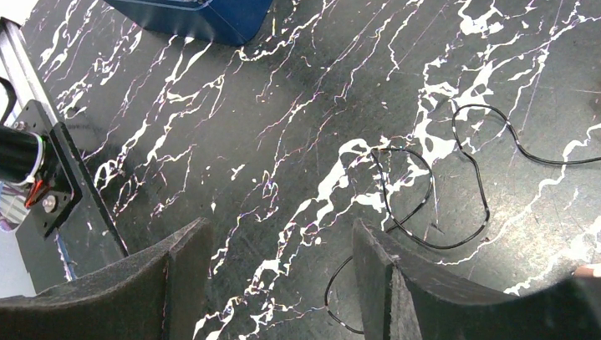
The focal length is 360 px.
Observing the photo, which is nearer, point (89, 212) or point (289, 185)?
point (289, 185)

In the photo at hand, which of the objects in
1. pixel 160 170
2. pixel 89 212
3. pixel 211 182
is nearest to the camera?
pixel 211 182

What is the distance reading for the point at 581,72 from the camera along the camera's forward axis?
0.197 meters

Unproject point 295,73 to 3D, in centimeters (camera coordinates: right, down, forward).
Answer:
(-0.4, -7.6, 28.9)

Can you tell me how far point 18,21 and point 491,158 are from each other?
2.308 ft

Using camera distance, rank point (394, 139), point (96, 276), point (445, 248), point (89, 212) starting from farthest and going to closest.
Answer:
point (89, 212) > point (394, 139) > point (445, 248) > point (96, 276)

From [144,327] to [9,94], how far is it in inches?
19.52

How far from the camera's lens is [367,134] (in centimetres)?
24.7

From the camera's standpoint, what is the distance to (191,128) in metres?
0.329

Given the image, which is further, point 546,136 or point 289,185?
point 289,185

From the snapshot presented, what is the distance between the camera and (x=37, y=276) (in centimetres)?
38.6

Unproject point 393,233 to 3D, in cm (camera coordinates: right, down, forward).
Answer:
(5.7, 3.9, 22.2)

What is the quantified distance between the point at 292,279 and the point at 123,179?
0.703 feet

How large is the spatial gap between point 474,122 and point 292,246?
0.464 ft

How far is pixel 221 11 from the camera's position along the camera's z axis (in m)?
0.286

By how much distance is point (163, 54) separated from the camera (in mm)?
376

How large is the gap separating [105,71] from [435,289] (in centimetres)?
45.2

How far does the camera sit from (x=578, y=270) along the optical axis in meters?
0.170

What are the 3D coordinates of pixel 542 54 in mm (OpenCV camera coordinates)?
(139, -66, 209)

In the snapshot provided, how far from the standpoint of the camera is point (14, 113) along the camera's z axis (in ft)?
1.653

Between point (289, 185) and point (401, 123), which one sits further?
point (289, 185)

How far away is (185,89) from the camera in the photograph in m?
0.345

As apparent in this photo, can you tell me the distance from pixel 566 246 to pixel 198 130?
0.277m
